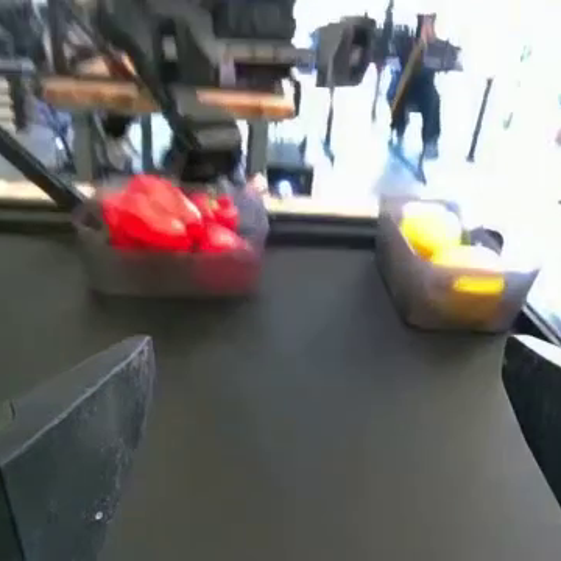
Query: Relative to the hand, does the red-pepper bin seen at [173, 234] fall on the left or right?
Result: Left.
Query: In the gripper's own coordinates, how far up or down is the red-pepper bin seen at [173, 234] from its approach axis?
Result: Down: 77 millimeters.
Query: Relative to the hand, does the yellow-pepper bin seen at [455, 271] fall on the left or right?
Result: Right.
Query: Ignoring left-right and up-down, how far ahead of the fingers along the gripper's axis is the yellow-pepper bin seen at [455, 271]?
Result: 370 millimeters.
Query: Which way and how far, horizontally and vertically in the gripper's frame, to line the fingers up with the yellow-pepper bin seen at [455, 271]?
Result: Right: 143 millimeters, down: 108 millimeters.
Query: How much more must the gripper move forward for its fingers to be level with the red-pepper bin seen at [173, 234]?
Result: 394 millimeters.
